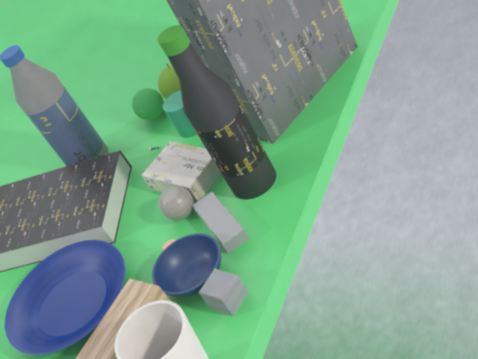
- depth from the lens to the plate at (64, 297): 948 mm
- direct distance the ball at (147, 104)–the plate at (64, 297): 314 mm
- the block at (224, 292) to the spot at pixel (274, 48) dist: 320 mm
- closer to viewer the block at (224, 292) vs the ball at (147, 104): The block
